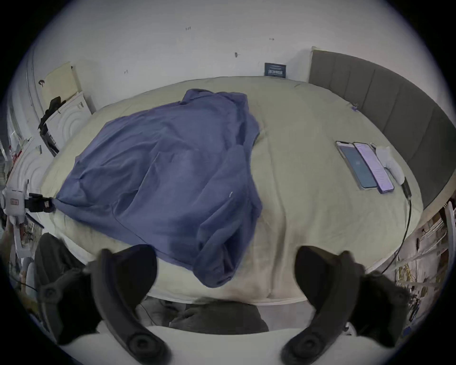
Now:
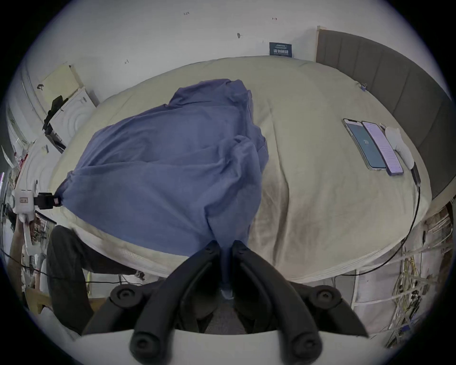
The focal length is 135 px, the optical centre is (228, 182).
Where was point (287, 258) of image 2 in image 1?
[284, 281]
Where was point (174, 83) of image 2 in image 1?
[171, 98]
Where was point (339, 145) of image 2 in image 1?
[333, 168]
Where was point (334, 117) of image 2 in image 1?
[327, 140]
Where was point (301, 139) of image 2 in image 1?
[297, 163]
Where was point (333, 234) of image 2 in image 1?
hidden
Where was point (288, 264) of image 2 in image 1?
[286, 287]
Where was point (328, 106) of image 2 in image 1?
[321, 128]
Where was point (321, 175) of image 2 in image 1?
[316, 199]
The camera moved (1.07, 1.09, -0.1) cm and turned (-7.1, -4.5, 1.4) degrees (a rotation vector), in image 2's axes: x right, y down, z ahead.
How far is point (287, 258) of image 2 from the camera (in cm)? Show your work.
In image 1: (284, 281)
Lens distortion: too large to triangulate
Depth ≈ 12.7 cm
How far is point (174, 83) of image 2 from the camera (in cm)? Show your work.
In image 1: (171, 98)
Lens distortion: too large to triangulate
Depth ≈ 45.0 cm
